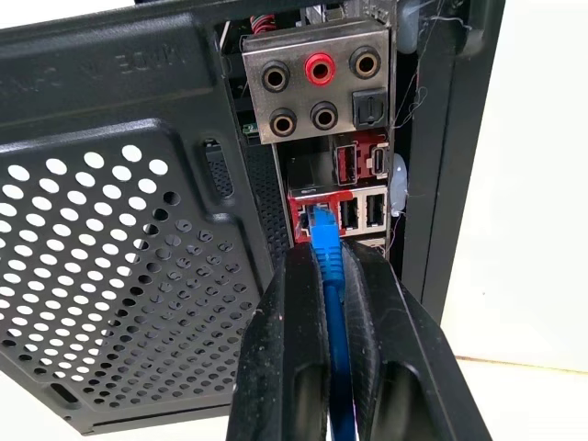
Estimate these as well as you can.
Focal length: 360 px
The distance from the camera to the surface at (150, 356) comes out to 142mm.
Between the port located at (308, 220) and the surface at (361, 19), the one that lies farther from the camera is the port located at (308, 220).
Seen from the camera, the surface at (82, 243) lies at a depth of 106mm.
Between the surface at (455, 107) and the surface at (120, 343), the one that comes first in depth is the surface at (455, 107).
The surface at (199, 135) appears at a camera distance of 88mm.
